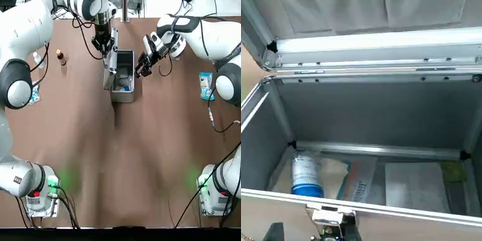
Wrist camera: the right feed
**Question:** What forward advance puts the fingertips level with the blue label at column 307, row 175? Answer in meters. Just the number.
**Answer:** 0.112

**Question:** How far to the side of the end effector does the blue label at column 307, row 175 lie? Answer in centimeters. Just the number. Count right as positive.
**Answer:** -1.5

